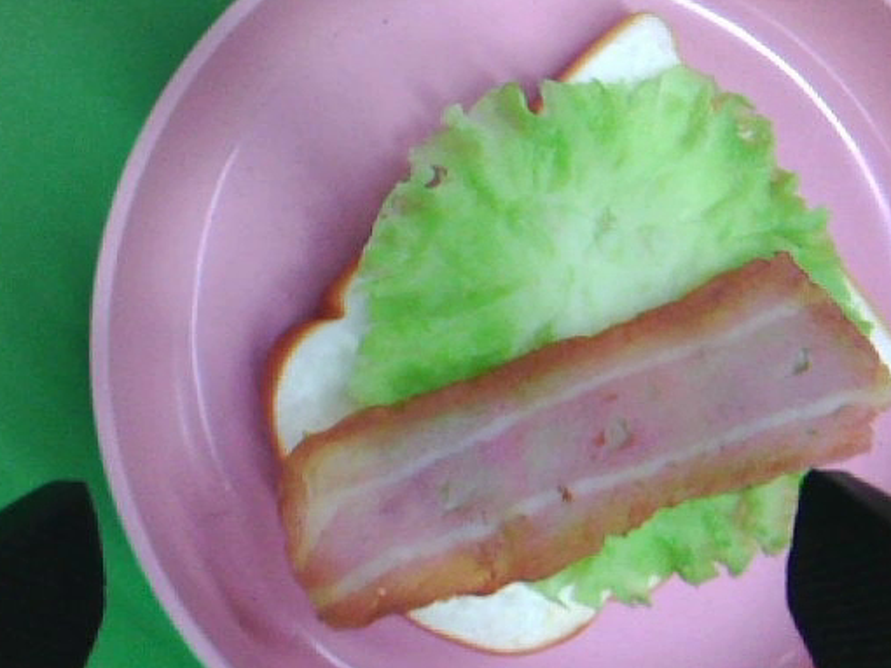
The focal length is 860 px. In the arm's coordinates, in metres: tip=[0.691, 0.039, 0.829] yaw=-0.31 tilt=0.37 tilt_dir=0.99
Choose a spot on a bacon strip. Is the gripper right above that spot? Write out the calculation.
Bacon strip: pixel (474, 487)
Where the gripper would land: (408, 457)
Offset right in the picture: about 0.014 m
Offset up in the picture: about -0.006 m
Picture right, in the arm's axes = (cos(yaw), sin(yaw)) = (cos(-0.31), sin(-0.31)) = (0.952, -0.305)
Picture up, in the arm's axes = (-sin(yaw), cos(yaw)) = (0.305, 0.952)
Move = offset right * picture right + offset up * picture up = 0.014 * (0.952, -0.305) + (-0.006) * (0.305, 0.952) = (0.011, -0.010) m
Target = tip + move = (0.691, 0.039) + (0.011, -0.010) = (0.702, 0.029) m
Length of the move = sqrt(0.011^2 + (-0.010)^2) = 0.015 m
Lined up (within 0.02 m)? 0.015 < 0.02, so yes
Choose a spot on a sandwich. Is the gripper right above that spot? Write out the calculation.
Sandwich: pixel (582, 361)
Where the gripper would land: (408, 457)
Offset right in the picture: about 0.038 m
Offset up in the picture: about 0.020 m
Picture right, in the arm's axes = (cos(yaw), sin(yaw)) = (cos(-0.31), sin(-0.31)) = (0.952, -0.305)
Picture up, in the arm's axes = (-sin(yaw), cos(yaw)) = (0.305, 0.952)
Move = offset right * picture right + offset up * picture up = 0.038 * (0.952, -0.305) + 0.020 * (0.305, 0.952) = (0.042, 0.007) m
Target = tip + move = (0.691, 0.039) + (0.042, 0.007) = (0.733, 0.046) m
Length of the move = sqrt(0.042^2 + 0.007^2) = 0.043 m
Lined up (within 0.02 m)? 0.043 >= 0.02, so no
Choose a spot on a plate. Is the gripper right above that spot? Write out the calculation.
Plate: pixel (268, 156)
Where the gripper would land: (408, 457)
Offset right in the picture: about -0.031 m
Offset up in the picture: about 0.066 m
Picture right, in the arm's axes = (cos(yaw), sin(yaw)) = (cos(-0.31), sin(-0.31)) = (0.952, -0.305)
Picture up, in the arm's axes = (-sin(yaw), cos(yaw)) = (0.305, 0.952)
Move = offset right * picture right + offset up * picture up = -0.031 * (0.952, -0.305) + 0.066 * (0.305, 0.952) = (-0.009, 0.072) m
Target = tip + move = (0.691, 0.039) + (-0.009, 0.072) = (0.682, 0.111) m
Length of the move = sqrt((-0.009)^2 + 0.072^2) = 0.073 m
Lined up (within 0.02 m)? 0.073 >= 0.02, so no
